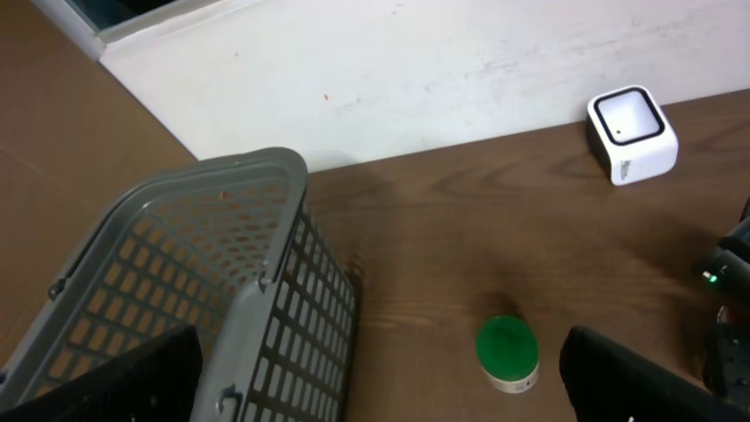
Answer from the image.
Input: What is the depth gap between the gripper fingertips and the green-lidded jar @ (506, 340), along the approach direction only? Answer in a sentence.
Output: The forward distance from the fingertips along the gripper's axis to the green-lidded jar @ (506, 340) is 0.241 m.
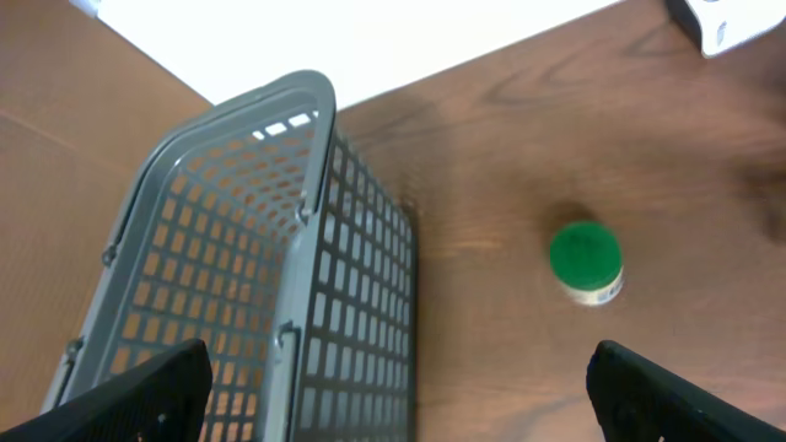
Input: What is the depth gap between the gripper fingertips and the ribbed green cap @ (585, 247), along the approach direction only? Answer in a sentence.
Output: The forward distance from the fingertips along the gripper's axis to the ribbed green cap @ (585, 247) is 0.268 m.
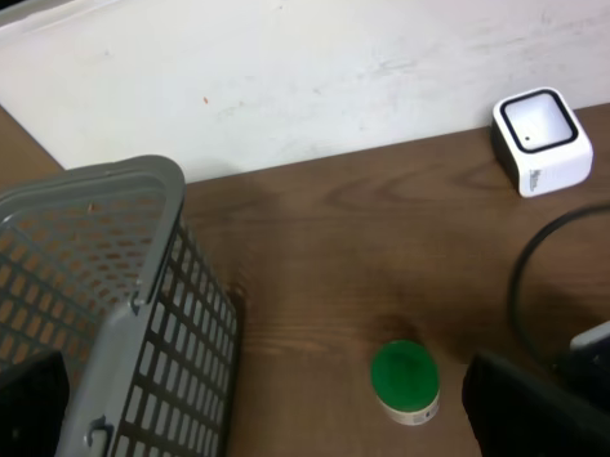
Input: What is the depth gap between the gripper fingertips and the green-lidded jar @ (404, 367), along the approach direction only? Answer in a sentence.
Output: The forward distance from the fingertips along the gripper's axis to the green-lidded jar @ (404, 367) is 0.241 m.
